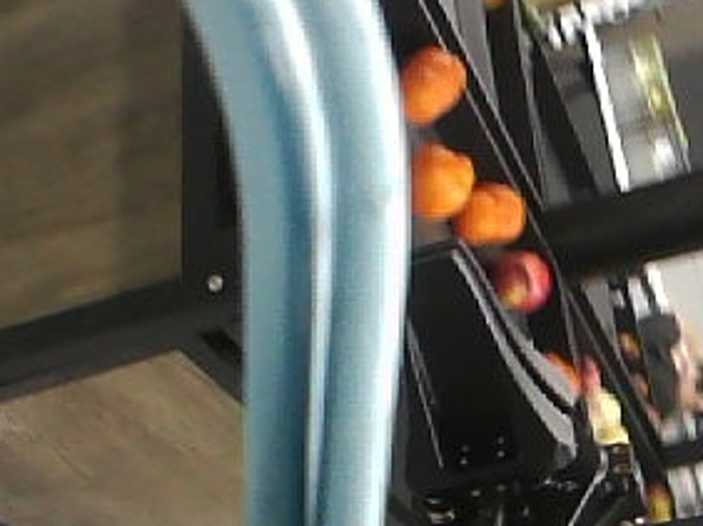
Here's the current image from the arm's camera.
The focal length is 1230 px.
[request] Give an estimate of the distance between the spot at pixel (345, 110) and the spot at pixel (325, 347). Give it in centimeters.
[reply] Looks like 1.6 cm.
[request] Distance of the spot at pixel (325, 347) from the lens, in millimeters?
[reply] Close to 85 mm.
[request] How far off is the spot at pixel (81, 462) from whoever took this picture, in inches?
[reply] It's about 50.1 in away.
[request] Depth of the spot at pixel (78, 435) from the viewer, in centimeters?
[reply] Approximately 123.1 cm.
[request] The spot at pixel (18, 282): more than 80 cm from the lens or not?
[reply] Yes
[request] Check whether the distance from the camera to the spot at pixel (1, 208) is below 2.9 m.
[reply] Yes
